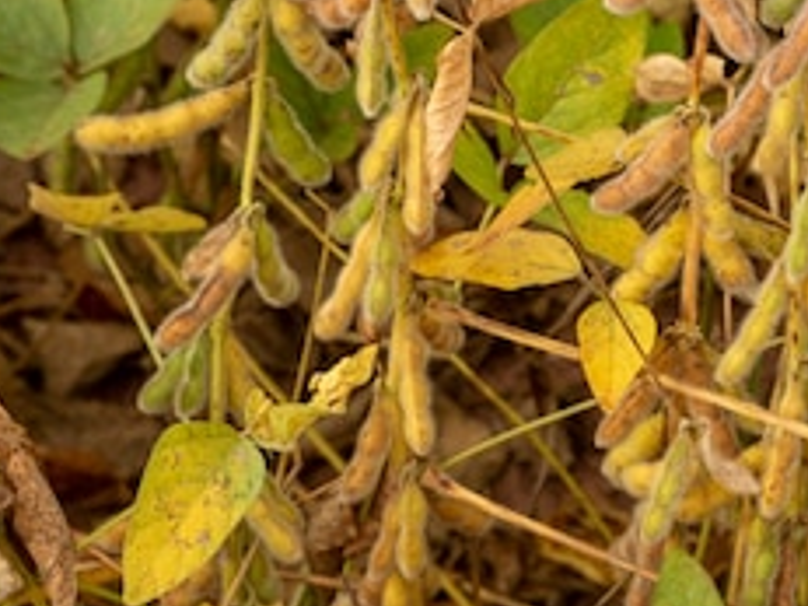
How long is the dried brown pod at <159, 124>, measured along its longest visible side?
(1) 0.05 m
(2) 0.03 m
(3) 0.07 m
1
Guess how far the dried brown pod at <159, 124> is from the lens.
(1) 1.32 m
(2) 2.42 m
1
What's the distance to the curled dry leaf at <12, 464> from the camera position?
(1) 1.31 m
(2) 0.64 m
1
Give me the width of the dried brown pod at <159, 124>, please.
0.01 m
